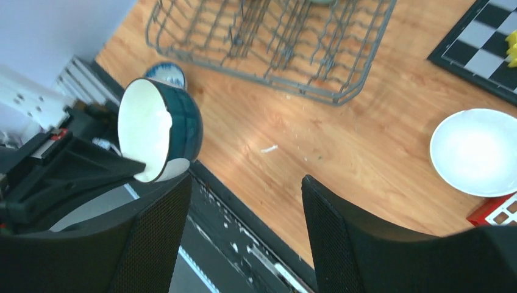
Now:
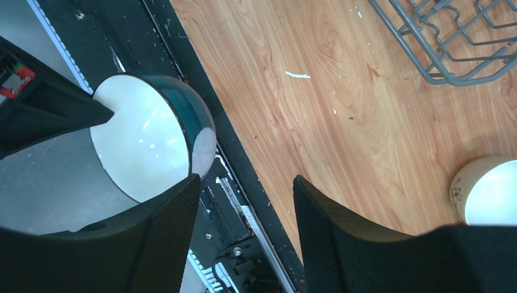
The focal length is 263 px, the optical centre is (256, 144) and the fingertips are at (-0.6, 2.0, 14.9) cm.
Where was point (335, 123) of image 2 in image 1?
[311, 167]
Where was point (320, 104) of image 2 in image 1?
[293, 159]
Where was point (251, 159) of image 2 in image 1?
[264, 220]
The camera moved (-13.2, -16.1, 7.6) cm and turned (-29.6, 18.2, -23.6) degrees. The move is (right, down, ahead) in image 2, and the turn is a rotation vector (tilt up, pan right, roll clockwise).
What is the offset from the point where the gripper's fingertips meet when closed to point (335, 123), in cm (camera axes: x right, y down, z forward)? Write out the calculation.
Same point in image 1: (311, 167)
Lens distortion: small
Corrected for the turn = (311, 167) rotated by (29.6, -18.2, 23.6) degrees = (243, 32)
Shift in x = 243 − 335 = -92 px
Pixels from centre = 243 − 256 = -13 px
Depth = (focal length × move right − pixels from centre × move ahead) / shift = (263 × (-13.2) − (-13) × 7.6) / (-92) = (-3471.6 − (-98.8)) / (-92) = -3372.8 / (-92) = 36.7 cm
Right of the camera = (x − centre x) × depth / focal length = (335 − 256) × 36.7 / 263 = 11.0 cm
Down from the camera = (y − centre y) × depth / focal length = (123 − 144) × 36.7 / 263 = -2.9 cm
From the fingertips = (right, down, depth) − fingertips = (11.0, -2.9, 36.7) − (-0.6, 2.0, 14.9) = (11.6, -4.9, 21.8) cm
Would the fingertips close on that exact spot? no
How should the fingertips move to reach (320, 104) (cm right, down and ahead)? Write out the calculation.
Same point in image 1: (293, 159)
Lens distortion: small
Corrected for the turn = (293, 159) rotated by (29.6, -18.2, 23.6) degrees = (229, 14)
Shift in x = 229 − 320 = -91 px
Pixels from centre = 229 − 256 = -27 px
Depth = (focal length × move right − pixels from centre × move ahead) / shift = (263 × (-13.2) − (-27) × 7.6) / (-91) = (-3471.6 − (-205.2)) / (-91) = -3266.4 / (-91) = 35.9 cm
Right of the camera ≈ 8.9 cm
Down from the camera ≈ -5.6 cm
From the fingertips = (right, down, depth) − fingertips = (8.9, -5.6, 35.9) − (-0.6, 2.0, 14.9) = (9.5, -7.6, 21.0) cm
Would the fingertips close on that exact spot? no
